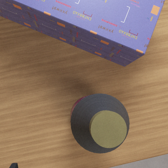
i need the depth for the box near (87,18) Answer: Approximately 23.6 centimetres.
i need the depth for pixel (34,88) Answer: Approximately 31.2 centimetres.
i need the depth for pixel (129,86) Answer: Approximately 32.3 centimetres.
